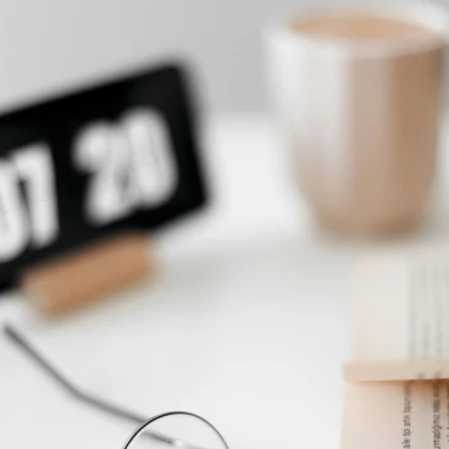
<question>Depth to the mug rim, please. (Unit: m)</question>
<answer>0.652</answer>
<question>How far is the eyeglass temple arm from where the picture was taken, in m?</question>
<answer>0.518</answer>
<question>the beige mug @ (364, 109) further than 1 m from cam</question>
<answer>nope</answer>
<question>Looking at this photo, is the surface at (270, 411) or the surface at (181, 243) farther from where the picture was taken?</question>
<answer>surface at (181, 243)</answer>
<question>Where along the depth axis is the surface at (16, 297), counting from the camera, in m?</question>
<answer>0.588</answer>
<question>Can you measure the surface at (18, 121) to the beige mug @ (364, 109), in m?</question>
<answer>0.140</answer>
